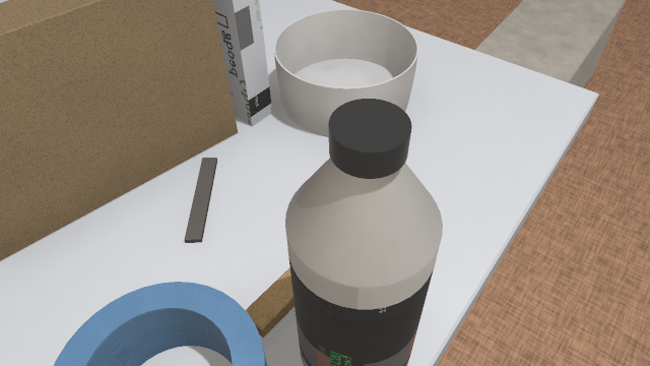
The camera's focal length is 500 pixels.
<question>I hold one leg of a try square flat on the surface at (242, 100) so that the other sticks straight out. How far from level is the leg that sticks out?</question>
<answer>about 0°</answer>
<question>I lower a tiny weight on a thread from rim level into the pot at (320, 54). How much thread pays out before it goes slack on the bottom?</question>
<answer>about 53 millimetres</answer>
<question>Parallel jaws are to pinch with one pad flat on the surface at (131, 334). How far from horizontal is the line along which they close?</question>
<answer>about 0°</answer>
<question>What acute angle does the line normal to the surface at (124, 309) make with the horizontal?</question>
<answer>about 90°</answer>
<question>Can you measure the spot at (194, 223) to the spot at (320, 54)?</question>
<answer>about 233 millimetres</answer>
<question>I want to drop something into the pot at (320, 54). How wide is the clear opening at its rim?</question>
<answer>about 125 millimetres</answer>
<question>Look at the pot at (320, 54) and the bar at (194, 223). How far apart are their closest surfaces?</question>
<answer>about 79 millimetres</answer>
